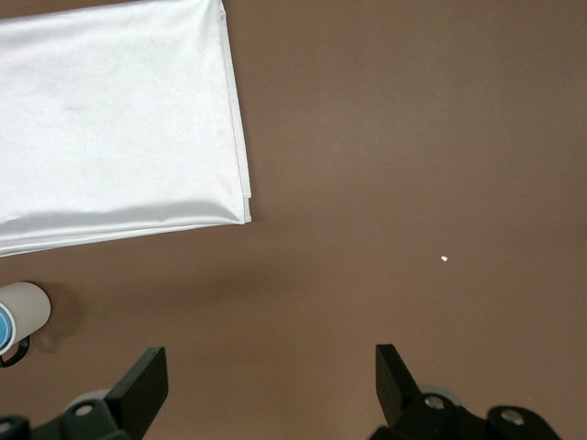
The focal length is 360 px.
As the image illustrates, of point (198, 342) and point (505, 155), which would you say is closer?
point (505, 155)

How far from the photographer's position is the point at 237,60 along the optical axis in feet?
1.760

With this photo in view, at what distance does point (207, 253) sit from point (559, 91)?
1.969ft

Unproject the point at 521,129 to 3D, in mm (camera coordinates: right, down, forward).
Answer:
(349, -142, 544)

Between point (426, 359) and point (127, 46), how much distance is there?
27.23 inches

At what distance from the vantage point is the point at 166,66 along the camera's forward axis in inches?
21.12

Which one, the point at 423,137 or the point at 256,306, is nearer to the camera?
the point at 423,137

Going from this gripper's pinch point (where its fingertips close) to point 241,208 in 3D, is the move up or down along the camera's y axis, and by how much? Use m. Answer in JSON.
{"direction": "up", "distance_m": 0.080}

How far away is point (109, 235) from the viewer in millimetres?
568

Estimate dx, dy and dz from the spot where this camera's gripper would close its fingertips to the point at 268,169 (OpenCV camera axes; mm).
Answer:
(-32, -142, 394)

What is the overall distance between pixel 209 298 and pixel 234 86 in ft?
1.113

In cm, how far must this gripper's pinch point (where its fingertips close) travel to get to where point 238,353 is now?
47.2

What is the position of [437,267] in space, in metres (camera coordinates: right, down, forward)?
(0.231, 0.074, 0.575)

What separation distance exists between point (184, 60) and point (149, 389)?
0.519m

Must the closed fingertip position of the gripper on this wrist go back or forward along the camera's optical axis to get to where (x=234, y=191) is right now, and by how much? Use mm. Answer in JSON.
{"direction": "forward", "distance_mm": 388}

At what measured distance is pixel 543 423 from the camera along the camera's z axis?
3.69 inches

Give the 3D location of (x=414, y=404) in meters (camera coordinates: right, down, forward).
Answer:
(0.035, 0.055, 0.105)

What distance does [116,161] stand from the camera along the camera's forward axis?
0.557m

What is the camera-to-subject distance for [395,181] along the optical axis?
1.829 ft

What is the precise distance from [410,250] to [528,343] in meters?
0.259

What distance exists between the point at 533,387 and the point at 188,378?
0.589 metres

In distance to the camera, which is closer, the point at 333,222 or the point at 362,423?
the point at 333,222

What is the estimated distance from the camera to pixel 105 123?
0.550 metres

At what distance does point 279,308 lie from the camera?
23.10 inches

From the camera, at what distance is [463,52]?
0.530 m
